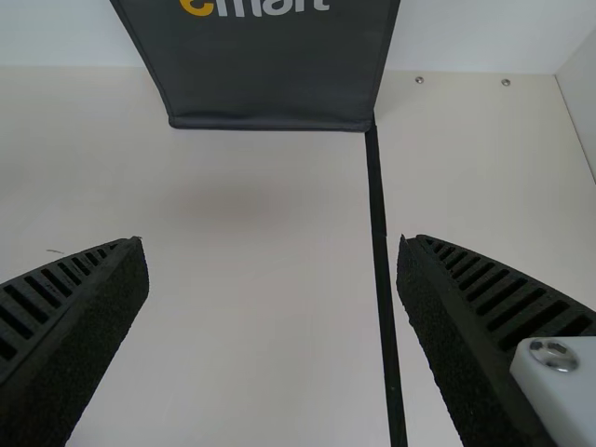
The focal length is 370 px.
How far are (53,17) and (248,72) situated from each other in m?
0.309

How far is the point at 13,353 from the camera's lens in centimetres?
6.8

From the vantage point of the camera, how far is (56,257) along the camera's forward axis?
45.0cm

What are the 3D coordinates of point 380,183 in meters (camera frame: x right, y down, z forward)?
(0.111, -0.053, 0.499)

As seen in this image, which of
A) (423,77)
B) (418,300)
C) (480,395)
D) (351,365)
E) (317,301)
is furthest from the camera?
(423,77)

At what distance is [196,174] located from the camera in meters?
0.502

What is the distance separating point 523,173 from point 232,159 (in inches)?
16.11

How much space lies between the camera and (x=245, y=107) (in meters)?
0.505

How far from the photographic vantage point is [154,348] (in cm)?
40.5

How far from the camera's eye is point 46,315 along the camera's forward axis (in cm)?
7.7

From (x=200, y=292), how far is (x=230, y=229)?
0.087 meters

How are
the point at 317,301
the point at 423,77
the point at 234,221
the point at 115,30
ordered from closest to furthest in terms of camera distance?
the point at 317,301, the point at 234,221, the point at 115,30, the point at 423,77

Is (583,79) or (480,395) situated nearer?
(480,395)

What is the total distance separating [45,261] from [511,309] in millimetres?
518

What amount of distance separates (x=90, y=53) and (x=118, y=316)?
0.616m

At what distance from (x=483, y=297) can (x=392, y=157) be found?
0.458 m

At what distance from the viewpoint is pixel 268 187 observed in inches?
19.45

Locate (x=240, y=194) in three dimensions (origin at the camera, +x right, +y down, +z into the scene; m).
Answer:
(-0.077, -0.039, 0.489)

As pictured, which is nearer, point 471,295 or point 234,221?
point 471,295

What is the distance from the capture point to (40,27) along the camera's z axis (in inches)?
20.65

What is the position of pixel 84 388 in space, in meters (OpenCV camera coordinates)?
(-0.047, 0.036, 0.079)

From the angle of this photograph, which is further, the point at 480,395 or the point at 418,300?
the point at 418,300

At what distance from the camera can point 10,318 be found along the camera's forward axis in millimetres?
75
